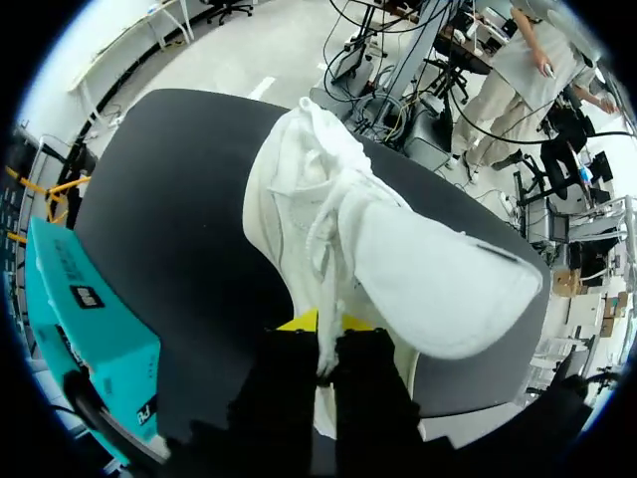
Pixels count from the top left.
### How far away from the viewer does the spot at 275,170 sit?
about 14.2 cm

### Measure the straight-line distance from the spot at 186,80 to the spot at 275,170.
about 207.2 cm

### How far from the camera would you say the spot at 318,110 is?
about 14.6 cm

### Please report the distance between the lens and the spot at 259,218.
about 15.3 cm

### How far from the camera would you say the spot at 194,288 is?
about 23.2 cm

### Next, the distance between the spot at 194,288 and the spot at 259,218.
about 17.0 cm

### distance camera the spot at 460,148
about 109.4 cm

